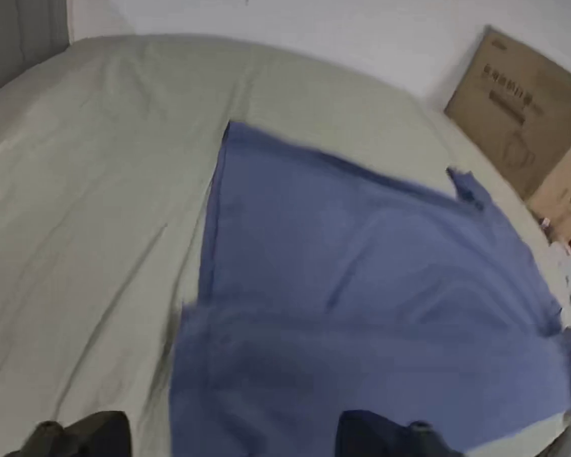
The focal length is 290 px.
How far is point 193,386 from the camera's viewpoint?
0.147 m

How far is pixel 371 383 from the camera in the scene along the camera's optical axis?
18.3 cm

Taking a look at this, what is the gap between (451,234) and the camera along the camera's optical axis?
1.192ft

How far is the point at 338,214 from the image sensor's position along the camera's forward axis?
30.0 cm

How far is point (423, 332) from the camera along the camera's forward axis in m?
0.230

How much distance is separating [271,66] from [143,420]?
72.3cm

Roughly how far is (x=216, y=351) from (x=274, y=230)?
120 millimetres

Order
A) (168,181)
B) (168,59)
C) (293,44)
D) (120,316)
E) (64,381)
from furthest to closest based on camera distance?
1. (293,44)
2. (168,59)
3. (168,181)
4. (120,316)
5. (64,381)

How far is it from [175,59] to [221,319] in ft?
1.953

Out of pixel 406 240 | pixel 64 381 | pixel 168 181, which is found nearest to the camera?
pixel 64 381

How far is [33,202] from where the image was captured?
0.648 ft

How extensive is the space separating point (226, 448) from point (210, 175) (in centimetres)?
24.0

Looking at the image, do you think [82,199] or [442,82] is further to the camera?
[442,82]

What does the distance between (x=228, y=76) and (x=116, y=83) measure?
0.678 ft

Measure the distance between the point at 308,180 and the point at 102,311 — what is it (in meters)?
0.246

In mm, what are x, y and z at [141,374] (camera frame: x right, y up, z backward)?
(-85, -86, -141)

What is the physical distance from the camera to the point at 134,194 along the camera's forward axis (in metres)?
0.236

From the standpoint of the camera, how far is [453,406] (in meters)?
0.185

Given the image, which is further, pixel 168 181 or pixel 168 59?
pixel 168 59

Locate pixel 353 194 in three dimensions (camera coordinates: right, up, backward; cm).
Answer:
(8.0, 4.1, -33.5)

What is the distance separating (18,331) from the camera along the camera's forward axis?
0.125 m

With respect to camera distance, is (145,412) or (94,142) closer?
(145,412)

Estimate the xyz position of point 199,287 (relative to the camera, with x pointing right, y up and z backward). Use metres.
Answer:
(-0.061, -0.041, -0.195)
